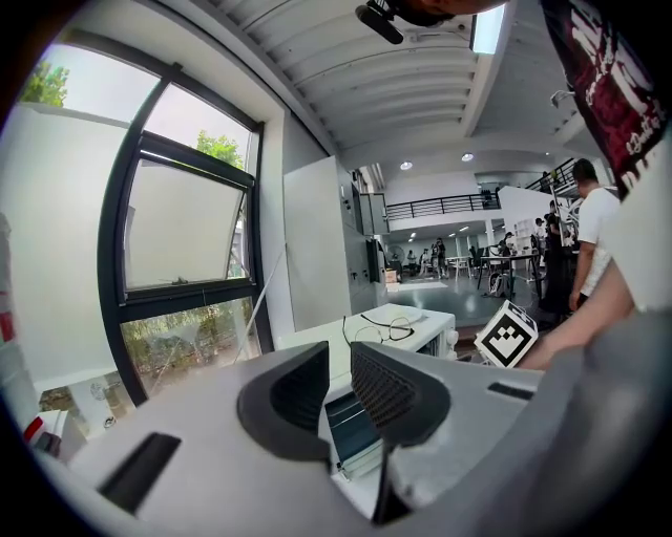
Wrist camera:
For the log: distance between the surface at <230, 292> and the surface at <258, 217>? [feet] 2.0
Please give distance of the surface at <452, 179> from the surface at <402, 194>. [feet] 6.8
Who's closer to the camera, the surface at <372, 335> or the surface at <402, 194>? surface at <372, 335>
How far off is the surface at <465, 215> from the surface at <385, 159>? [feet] 16.2
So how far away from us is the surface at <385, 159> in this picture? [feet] 6.4
